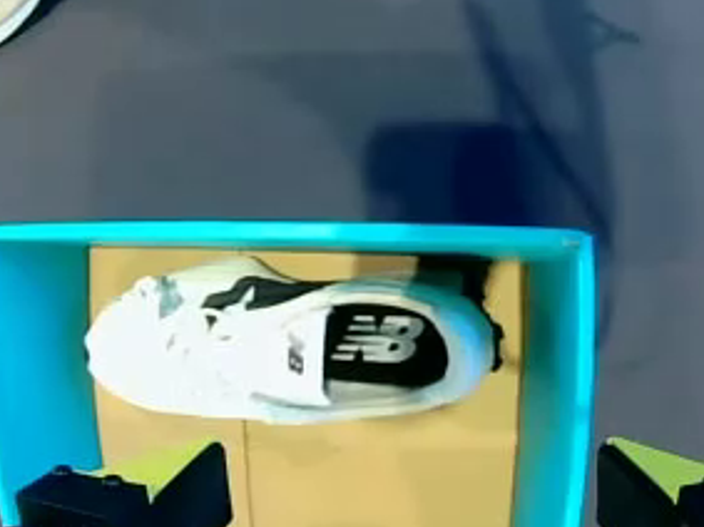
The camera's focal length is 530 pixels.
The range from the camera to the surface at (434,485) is 37.6 cm.
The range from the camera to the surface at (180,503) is 9.3 cm.
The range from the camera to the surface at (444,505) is 37.5 cm.
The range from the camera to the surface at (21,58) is 44.0 cm.
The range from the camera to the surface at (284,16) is 39.7 cm.
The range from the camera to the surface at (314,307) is 29.0 cm.
